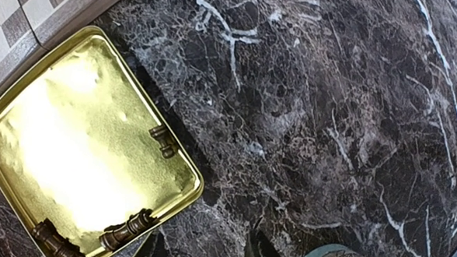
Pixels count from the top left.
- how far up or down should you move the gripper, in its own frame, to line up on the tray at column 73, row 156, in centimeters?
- 4.4 cm down
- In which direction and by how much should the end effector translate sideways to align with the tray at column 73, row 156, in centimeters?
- 11.7 cm to the left
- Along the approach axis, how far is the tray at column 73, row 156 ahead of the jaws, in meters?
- around 0.111 m
